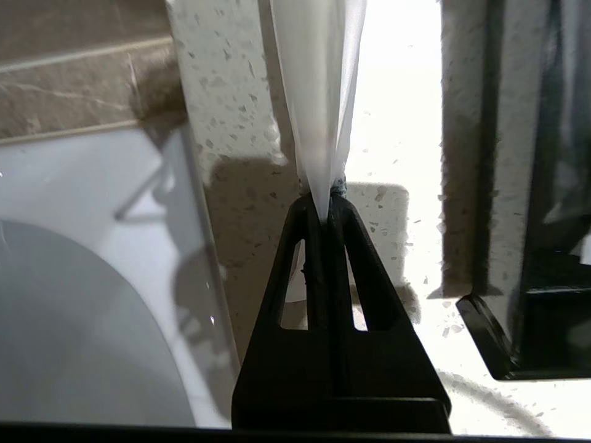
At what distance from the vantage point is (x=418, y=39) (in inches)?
5.67

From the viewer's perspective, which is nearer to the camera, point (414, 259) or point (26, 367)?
point (414, 259)

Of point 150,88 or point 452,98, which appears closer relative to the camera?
point 452,98

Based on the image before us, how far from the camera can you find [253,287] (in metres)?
0.178

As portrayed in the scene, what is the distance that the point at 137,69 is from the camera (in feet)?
1.323

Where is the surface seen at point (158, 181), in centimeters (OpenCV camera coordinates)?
(-14.0, -4.1, 40.5)

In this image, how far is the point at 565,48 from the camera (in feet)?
0.428

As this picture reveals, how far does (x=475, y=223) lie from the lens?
0.162 m

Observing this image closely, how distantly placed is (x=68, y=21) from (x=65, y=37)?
16mm

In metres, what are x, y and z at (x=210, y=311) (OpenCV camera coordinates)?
(-0.096, 0.102, 0.449)

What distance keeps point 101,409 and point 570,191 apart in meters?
1.117

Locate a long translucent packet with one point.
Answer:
(318,92)

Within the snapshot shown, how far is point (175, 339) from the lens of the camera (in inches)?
18.41

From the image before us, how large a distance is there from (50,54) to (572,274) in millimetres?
477

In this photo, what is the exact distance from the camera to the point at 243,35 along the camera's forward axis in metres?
0.147

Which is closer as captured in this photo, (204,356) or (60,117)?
(60,117)

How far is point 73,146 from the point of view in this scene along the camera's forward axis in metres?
0.402

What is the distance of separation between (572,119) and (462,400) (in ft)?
0.437
